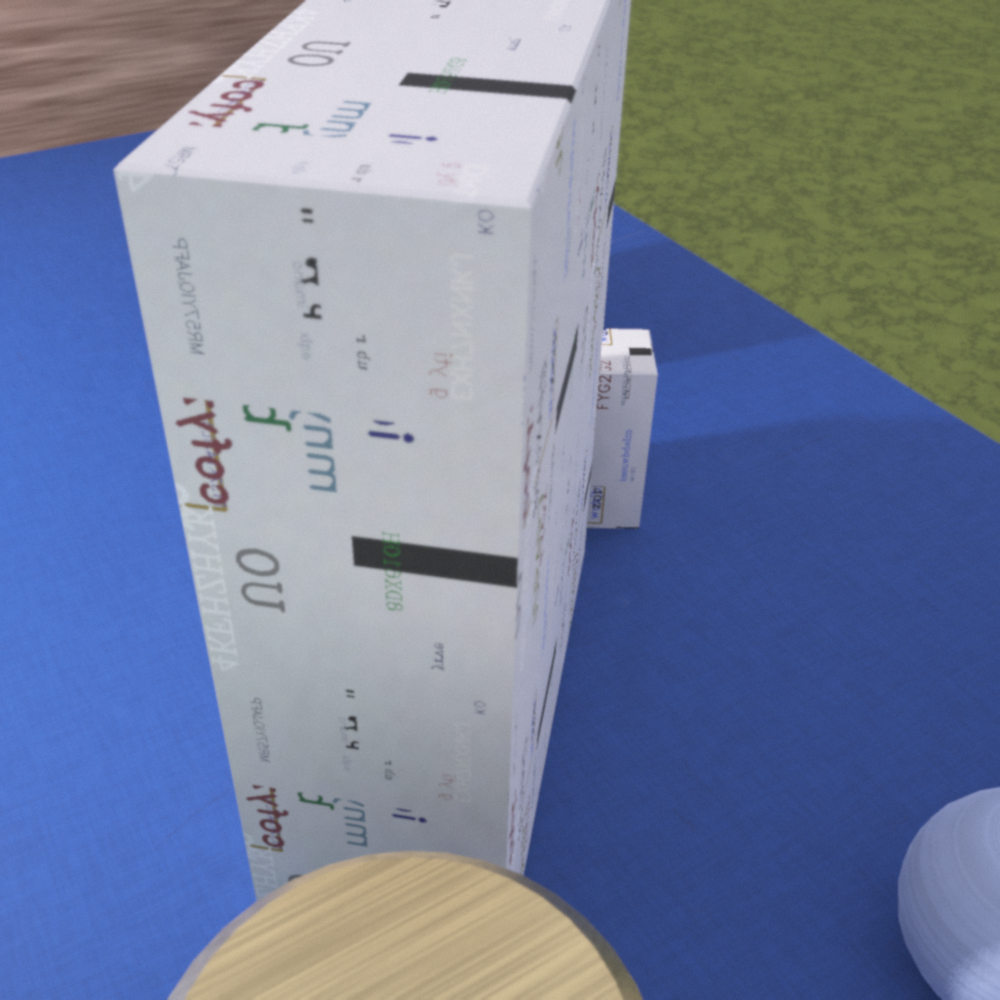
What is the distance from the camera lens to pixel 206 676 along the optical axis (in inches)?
14.30

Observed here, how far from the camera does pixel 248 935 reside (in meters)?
0.17

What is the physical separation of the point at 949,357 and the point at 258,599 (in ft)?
6.24

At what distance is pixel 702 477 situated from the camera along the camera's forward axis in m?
0.45

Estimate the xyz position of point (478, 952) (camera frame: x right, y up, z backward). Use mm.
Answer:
(-3, -68, -172)

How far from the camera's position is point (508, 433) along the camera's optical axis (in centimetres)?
18.0

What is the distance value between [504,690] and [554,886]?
4.45 inches

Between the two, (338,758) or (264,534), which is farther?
(338,758)

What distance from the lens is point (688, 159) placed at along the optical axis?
2.58 m

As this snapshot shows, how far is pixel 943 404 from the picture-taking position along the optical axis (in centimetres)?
180.8

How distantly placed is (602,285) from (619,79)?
0.189ft

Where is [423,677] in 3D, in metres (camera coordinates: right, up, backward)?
(-0.014, -0.034, -0.218)

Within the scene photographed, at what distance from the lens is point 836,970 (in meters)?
0.29

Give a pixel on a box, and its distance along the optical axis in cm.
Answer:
(385,404), 18.1 cm

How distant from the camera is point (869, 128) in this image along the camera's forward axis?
275.5 centimetres

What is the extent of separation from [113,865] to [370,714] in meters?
0.13

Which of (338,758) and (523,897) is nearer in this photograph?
(523,897)

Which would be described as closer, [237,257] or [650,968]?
[237,257]
